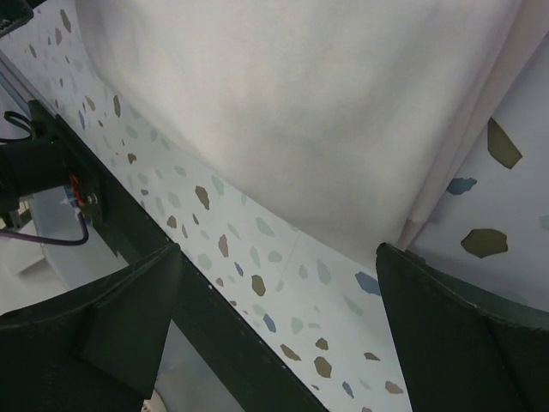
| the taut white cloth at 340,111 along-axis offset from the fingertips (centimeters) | 2.3 |
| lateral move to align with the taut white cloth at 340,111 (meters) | right 0.022 |
